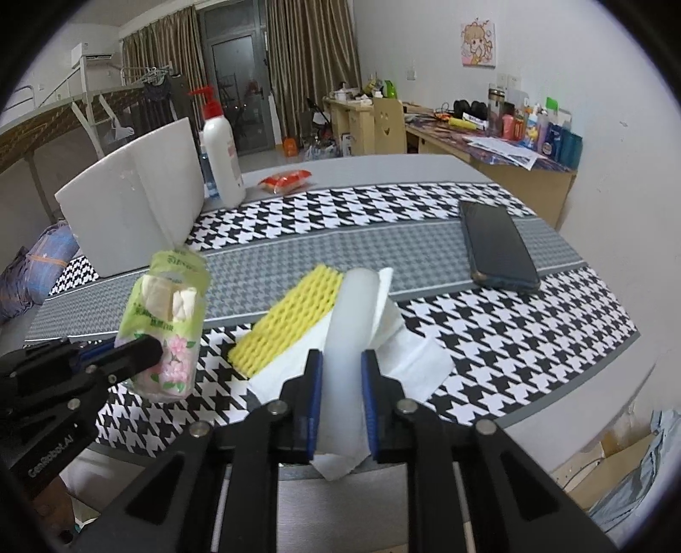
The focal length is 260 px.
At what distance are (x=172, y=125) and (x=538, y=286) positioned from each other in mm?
479

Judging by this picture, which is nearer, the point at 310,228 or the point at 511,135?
the point at 310,228

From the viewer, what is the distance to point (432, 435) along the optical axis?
6.4 centimetres

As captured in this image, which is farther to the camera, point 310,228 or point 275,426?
point 310,228

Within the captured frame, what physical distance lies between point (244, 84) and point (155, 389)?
4080 mm

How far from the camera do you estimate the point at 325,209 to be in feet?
1.099

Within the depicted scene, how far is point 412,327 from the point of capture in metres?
0.194

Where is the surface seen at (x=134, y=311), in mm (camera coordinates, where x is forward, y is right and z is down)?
(115, -118, 12)

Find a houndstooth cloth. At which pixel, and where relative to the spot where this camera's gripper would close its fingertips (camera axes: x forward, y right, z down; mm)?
(490, 323), offset (61, 122, -8)

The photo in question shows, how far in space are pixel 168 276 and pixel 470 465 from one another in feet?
0.562

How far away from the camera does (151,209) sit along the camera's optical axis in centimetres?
23.0

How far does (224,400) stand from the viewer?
15.8cm

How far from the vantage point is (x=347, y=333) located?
133mm

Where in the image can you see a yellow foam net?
[290,319]

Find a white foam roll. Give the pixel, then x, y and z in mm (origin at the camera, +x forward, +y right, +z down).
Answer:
[351,315], at (139, 6, 14)

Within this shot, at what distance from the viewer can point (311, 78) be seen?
2.650 m

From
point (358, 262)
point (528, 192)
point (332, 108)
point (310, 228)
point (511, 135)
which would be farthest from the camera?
point (332, 108)

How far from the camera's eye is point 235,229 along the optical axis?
31.9cm

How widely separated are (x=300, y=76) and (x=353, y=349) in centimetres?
382.5

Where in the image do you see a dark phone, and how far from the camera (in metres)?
[496, 247], 0.240 metres

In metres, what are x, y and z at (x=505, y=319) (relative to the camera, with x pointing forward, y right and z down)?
(0.191, 0.142, 0.025)
